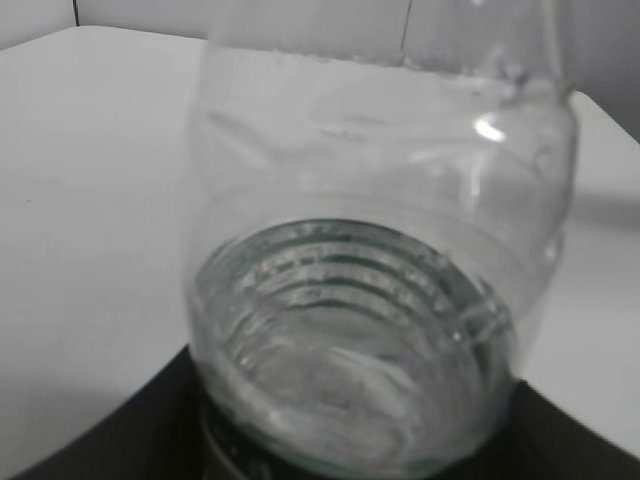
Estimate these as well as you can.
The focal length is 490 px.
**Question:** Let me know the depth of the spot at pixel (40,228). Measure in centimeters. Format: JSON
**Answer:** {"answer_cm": 23.7}

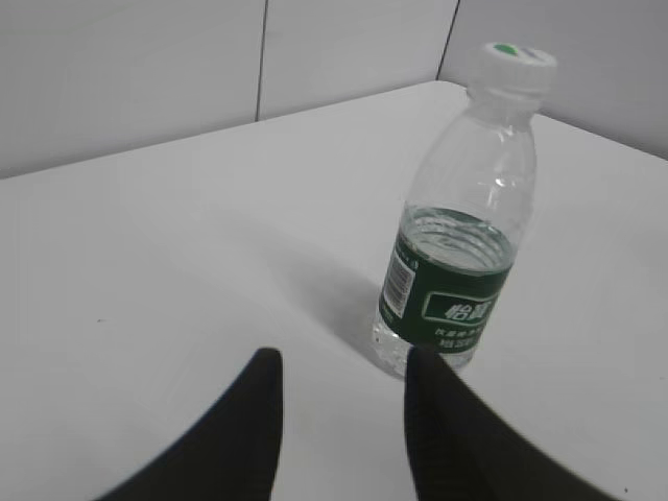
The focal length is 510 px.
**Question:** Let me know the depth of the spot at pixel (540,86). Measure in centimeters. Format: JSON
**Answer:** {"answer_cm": 20.3}

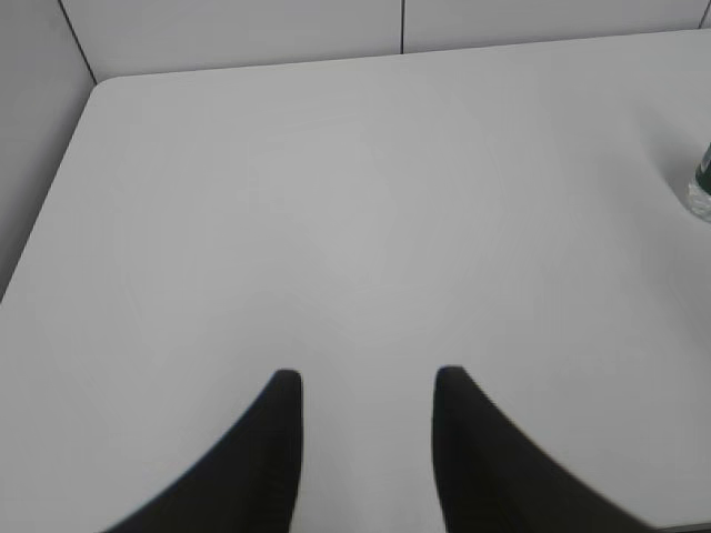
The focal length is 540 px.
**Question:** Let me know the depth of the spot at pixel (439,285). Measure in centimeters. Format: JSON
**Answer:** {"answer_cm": 45.7}

